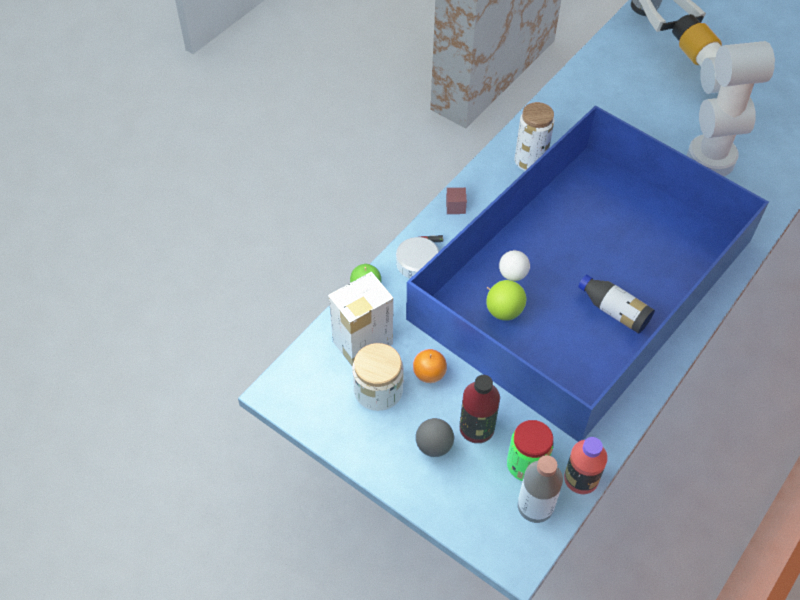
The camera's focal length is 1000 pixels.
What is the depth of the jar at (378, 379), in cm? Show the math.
True span ≈ 11.9 cm
Edges: (378, 343), (378, 410)
Apparent span = 410 - 343 = 67 px
Depth = focal length × true span / apparent span = 1000 × 11.9 / 67 = 177.6 cm
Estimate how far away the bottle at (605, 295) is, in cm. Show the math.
True span ≈ 14.9 cm
Edges: (581, 280), (647, 322)
Apparent span = √((647 - 581)² + (322 - 280)²) = 78 px
Depth = focal length × true span / apparent span = 1000 × 14.9 / 78 = 191.0 cm
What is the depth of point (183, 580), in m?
2.272
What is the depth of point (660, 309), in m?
1.909
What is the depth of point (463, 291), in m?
1.930
